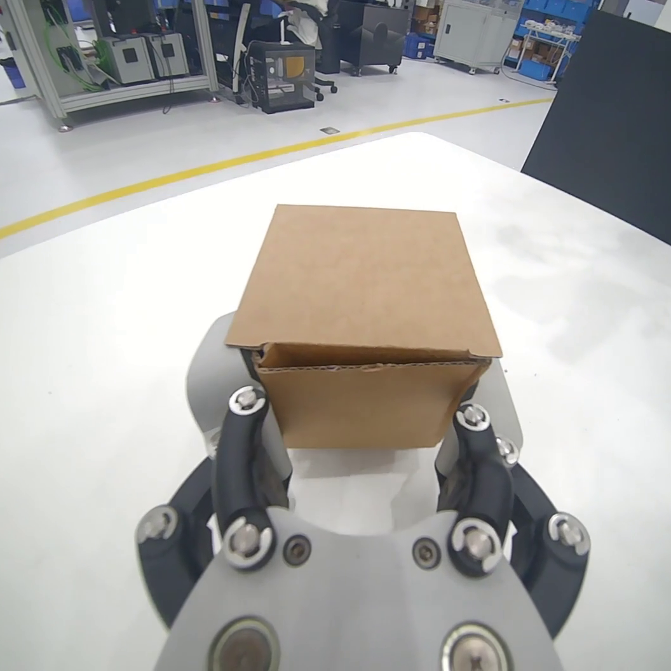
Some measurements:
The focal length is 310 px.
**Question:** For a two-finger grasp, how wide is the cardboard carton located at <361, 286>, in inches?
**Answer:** About 3.5 inches.

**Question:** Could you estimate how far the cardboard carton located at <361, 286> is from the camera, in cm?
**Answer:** About 11.1 centimeters.

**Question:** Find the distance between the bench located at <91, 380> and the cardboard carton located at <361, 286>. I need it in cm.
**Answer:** About 18.3 centimeters.

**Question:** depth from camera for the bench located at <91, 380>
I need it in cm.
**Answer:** About 17.7 centimeters.

